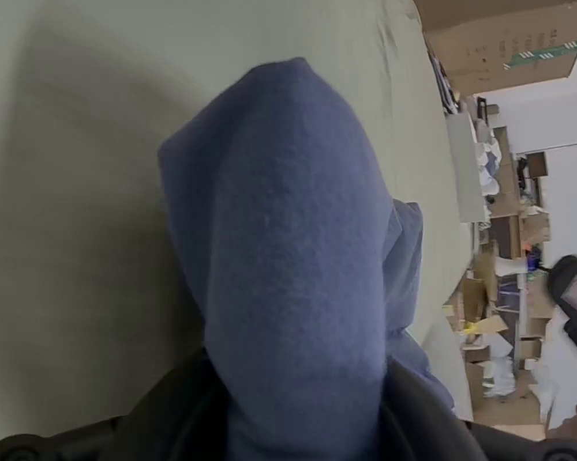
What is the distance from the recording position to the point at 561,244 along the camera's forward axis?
240.8 cm

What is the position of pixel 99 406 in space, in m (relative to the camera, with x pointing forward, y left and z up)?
(0.083, 0.058, -0.056)

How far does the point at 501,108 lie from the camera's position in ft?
8.102

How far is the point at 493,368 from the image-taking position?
2251 millimetres

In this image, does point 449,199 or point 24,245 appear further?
point 449,199

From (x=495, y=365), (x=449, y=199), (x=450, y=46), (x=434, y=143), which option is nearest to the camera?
(x=434, y=143)

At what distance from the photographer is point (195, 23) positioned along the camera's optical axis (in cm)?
11.5

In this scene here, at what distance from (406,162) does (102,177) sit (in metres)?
0.331

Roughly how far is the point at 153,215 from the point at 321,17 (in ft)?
0.656

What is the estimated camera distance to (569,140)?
7.170 ft

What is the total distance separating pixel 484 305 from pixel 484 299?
0.033 m

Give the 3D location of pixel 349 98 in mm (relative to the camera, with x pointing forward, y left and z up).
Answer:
(234, -47, 100)

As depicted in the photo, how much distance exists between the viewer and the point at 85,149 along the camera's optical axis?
0.083 meters

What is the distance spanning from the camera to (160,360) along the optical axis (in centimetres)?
10.2

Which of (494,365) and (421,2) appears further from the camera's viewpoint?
(494,365)

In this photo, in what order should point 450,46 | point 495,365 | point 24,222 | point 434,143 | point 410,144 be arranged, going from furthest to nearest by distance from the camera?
point 495,365 → point 450,46 → point 434,143 → point 410,144 → point 24,222

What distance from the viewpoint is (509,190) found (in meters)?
1.538

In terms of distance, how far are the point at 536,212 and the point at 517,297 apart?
2.553ft

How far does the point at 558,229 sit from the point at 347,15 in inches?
130.75

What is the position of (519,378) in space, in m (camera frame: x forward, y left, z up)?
(2.335, -2.071, -1.414)

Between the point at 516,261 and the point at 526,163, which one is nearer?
the point at 516,261

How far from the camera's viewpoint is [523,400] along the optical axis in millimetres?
2128
